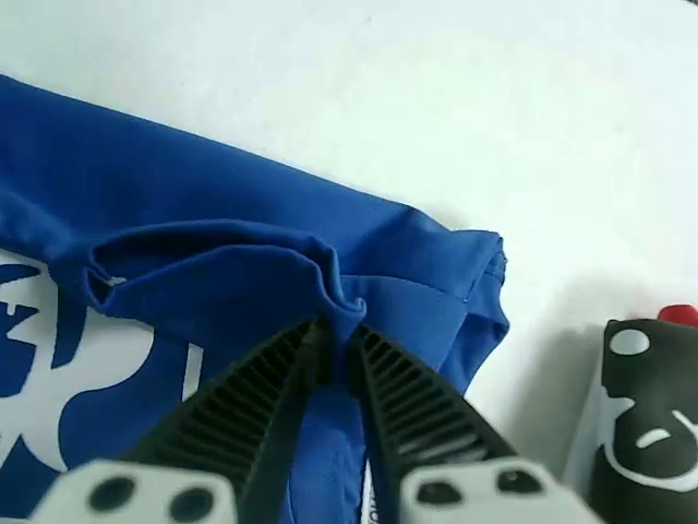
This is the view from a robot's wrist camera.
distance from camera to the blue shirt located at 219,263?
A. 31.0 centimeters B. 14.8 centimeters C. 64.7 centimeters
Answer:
B.
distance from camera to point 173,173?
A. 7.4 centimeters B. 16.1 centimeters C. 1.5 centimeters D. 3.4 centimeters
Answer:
B.
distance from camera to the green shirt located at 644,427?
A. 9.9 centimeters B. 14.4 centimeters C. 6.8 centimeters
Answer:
B.
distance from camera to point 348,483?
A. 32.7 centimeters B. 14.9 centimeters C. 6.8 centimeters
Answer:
B.
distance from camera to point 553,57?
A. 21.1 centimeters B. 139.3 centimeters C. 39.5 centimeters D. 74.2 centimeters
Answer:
A.
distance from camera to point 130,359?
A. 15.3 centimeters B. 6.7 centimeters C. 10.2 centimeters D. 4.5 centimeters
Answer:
A.
